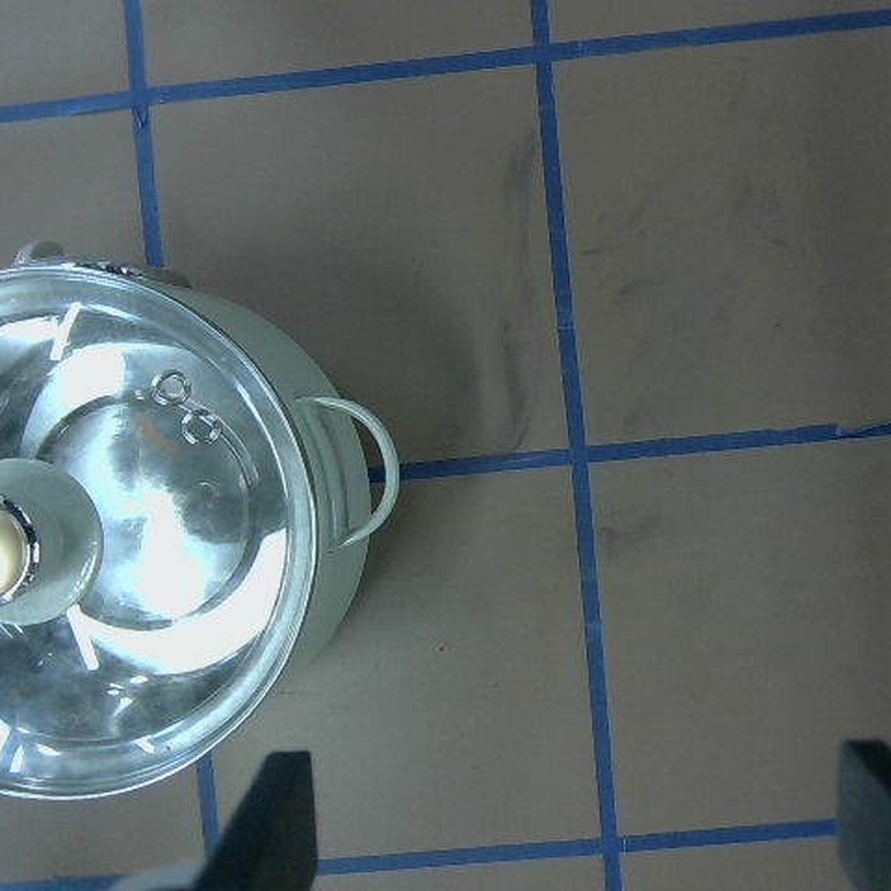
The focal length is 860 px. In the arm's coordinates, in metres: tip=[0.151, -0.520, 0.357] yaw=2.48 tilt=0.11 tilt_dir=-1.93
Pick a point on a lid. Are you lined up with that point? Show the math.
Lid: at (58, 552)
Spot straight below the gripper: (548, 550)
Error right in the image ≈ -0.198 m
Error up in the image ≈ 0.021 m
Image right, in the arm's axes = (cos(yaw), sin(yaw)) = (cos(2.48), sin(2.48)) = (-0.789, 0.614)
Image up, in the arm's axes = (-sin(yaw), cos(yaw)) = (-0.614, -0.789)
Move = error right × image right + error up × image up = -0.198 × (-0.789, 0.614) + 0.021 × (-0.614, -0.789) = (0.143, -0.138) m
Target = tip + move = (0.151, -0.520) + (0.143, -0.138) = (0.294, -0.658) m
Length of the move = √(0.143² + (-0.138)²) = 0.199 m
Lined up (within 0.02 m)? 0.199 ≥ 0.02, so no
